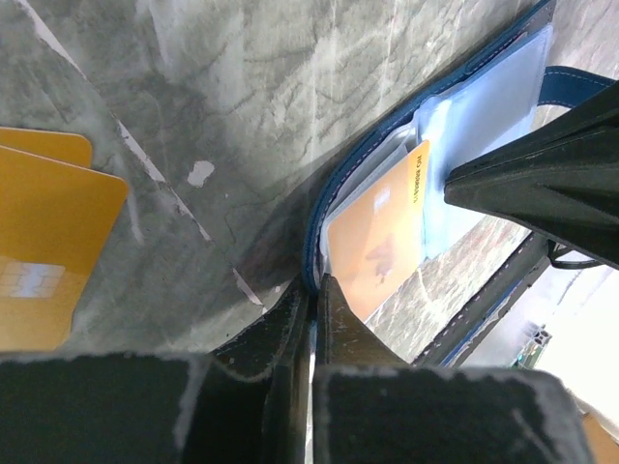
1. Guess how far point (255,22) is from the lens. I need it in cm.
9.5 centimeters
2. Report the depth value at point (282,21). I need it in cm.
9.9 centimeters
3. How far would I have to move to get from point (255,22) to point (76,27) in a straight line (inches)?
1.5 inches
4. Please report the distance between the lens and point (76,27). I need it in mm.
75 millimeters
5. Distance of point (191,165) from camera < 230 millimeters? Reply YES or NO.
YES
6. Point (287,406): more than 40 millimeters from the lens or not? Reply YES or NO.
YES
